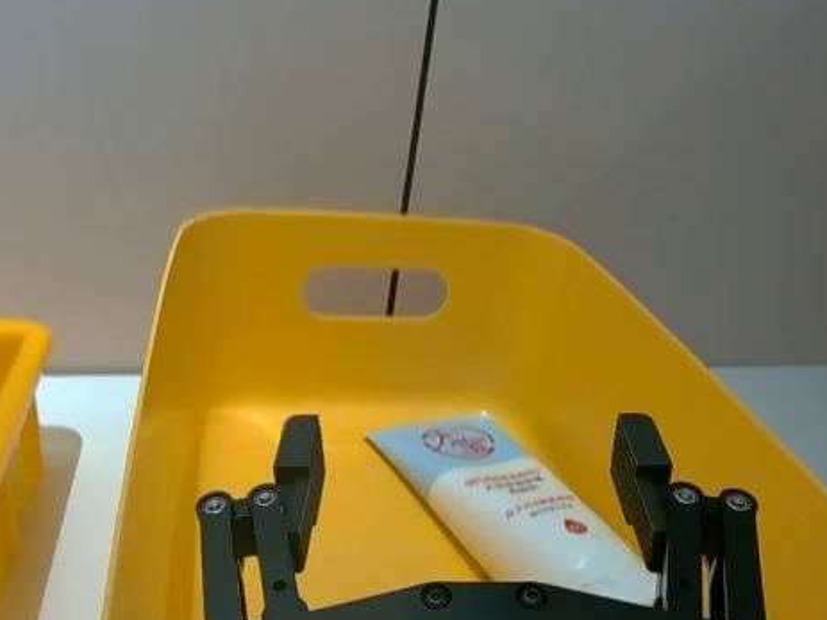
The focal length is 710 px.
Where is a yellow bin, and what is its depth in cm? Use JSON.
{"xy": [211, 333], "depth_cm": 35.6}
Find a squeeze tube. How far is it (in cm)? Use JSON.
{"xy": [517, 508], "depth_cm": 30.3}
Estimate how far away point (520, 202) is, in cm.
41.9
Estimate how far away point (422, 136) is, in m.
0.39
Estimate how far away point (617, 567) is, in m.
0.27
